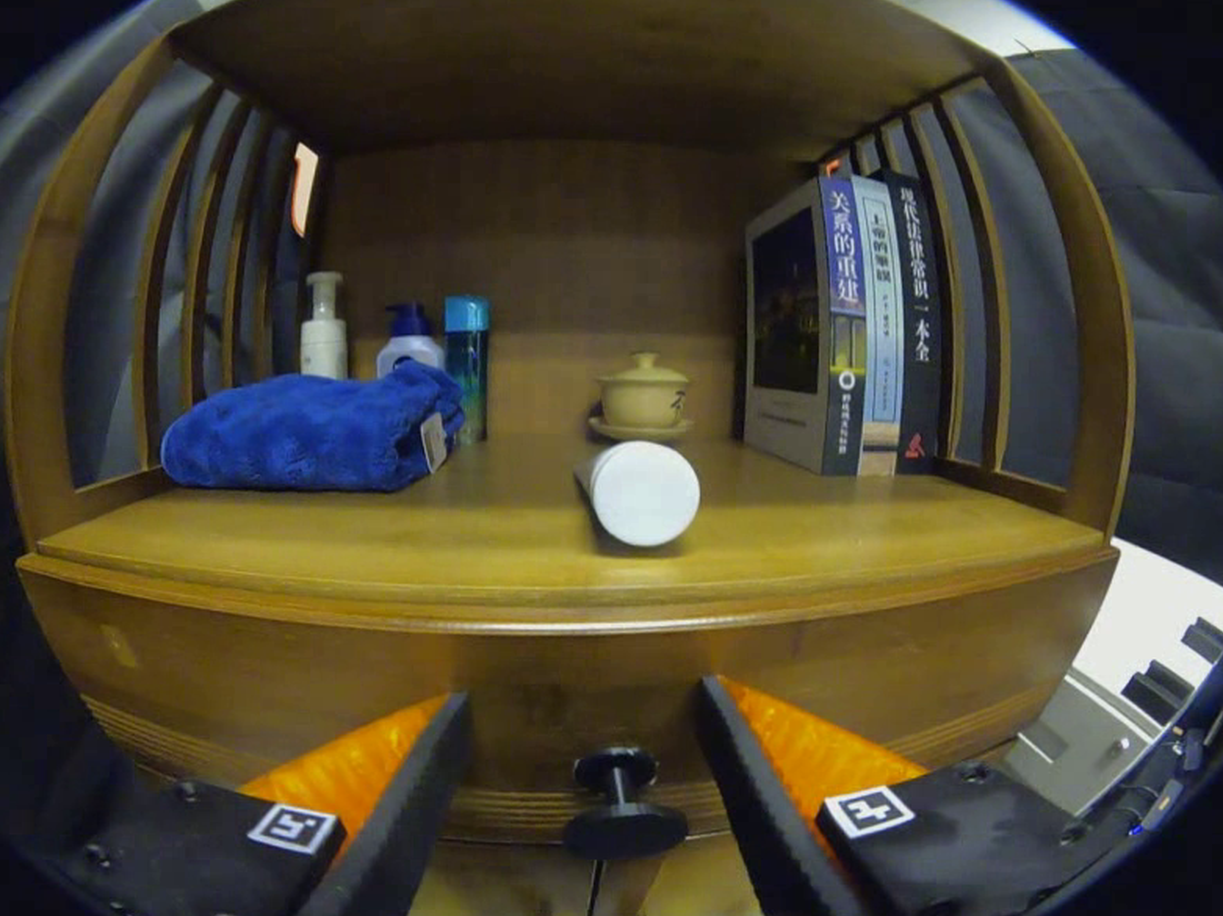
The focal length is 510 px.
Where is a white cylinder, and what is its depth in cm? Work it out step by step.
Pixel: (642, 492)
Edge pixels: (593, 513), (696, 472)
Size in the image = √((696 - 593)² + (513 - 472)²) = 111 px
True size ≈ 4.1 cm
Distance = focal length × true size / size in the image = 510 × 4.1 / 111 = 18.8 cm
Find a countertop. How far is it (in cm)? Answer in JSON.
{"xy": [498, 542], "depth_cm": 20.0}
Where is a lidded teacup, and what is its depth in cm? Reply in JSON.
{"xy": [642, 393], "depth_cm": 43.3}
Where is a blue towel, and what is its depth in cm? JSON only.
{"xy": [310, 432], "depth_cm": 27.3}
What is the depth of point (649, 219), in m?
0.50
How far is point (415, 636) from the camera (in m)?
0.15
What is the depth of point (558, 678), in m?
0.15
